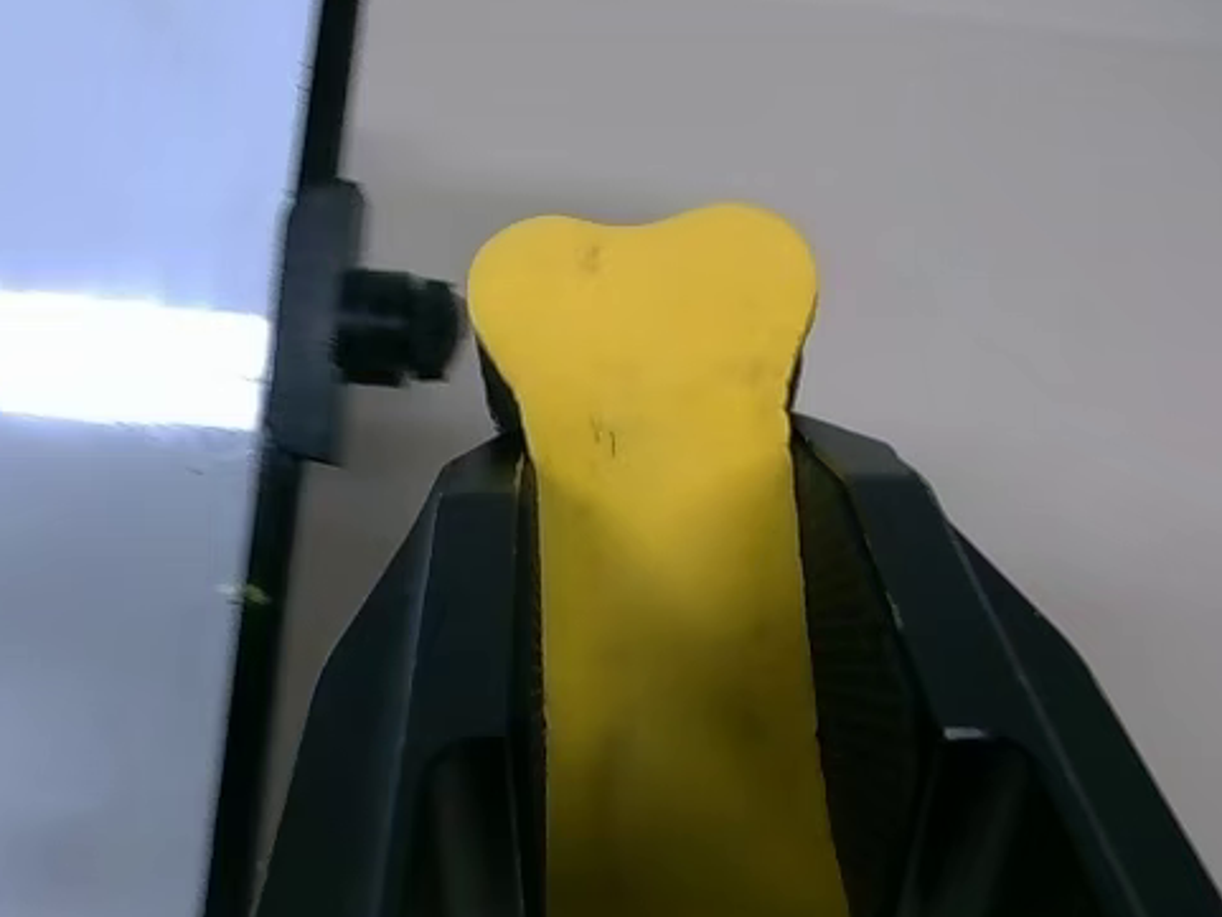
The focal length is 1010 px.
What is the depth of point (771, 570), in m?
0.09
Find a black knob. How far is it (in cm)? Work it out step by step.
Position in the image: (400, 321)
Endpoints: (398, 273), (398, 384)
Apparent size = 384 - 273 = 111 px
Physical size: about 1.4 cm
Distance = focal length * physical size / apparent size = 1010 * 1.4 / 111 = 12.7 cm
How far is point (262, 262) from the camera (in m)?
0.12
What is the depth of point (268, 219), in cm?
12.2
